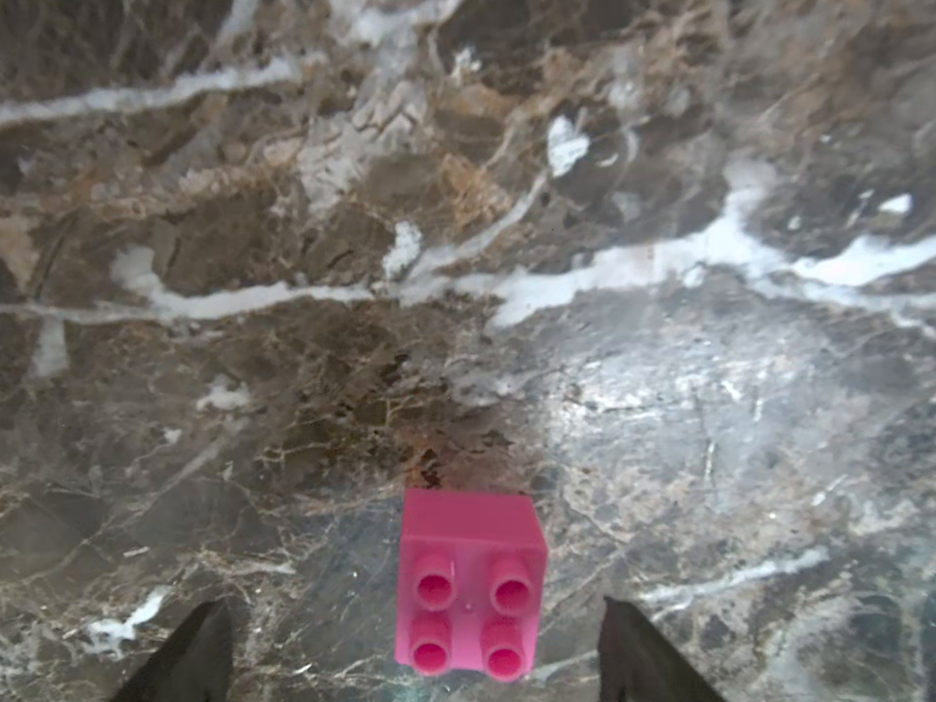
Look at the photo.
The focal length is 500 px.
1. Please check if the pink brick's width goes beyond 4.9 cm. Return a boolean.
False
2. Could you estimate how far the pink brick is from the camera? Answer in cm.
10.2 cm.
